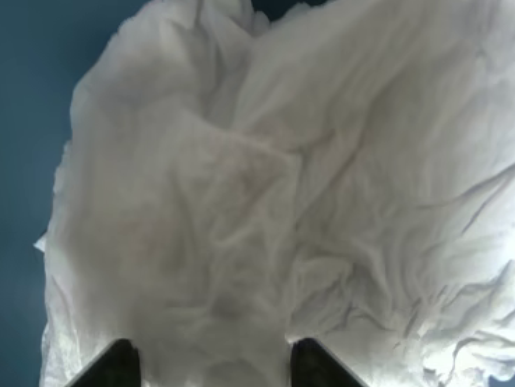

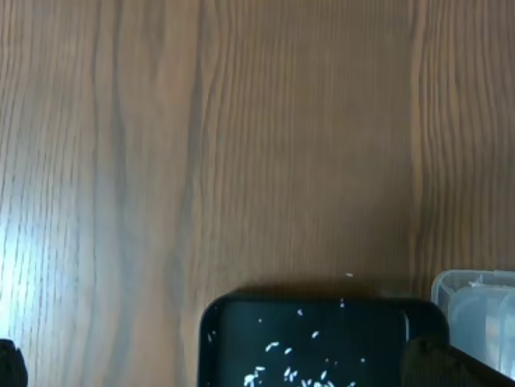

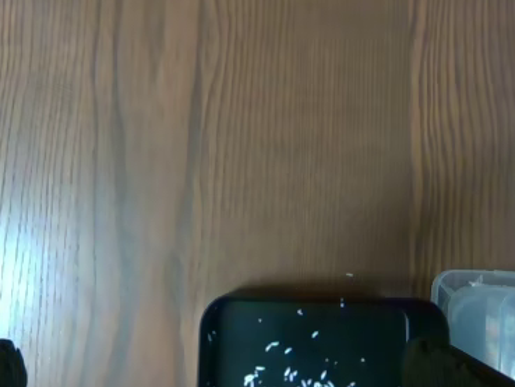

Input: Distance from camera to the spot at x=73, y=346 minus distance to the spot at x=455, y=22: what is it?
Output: roughly -4.2 inches
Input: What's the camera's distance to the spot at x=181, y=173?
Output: roughly 14.4 inches
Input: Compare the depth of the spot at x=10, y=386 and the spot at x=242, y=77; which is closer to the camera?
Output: the spot at x=10, y=386
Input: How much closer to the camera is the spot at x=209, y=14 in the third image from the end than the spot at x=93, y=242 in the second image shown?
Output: 9.6 inches
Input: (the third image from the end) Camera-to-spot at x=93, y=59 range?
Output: roughly 3.9 inches
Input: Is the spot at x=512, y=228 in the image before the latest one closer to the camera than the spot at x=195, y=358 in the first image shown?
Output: no
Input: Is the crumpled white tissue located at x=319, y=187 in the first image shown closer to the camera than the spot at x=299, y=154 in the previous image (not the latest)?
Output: yes
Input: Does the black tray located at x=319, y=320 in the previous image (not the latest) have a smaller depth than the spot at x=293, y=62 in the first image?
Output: no
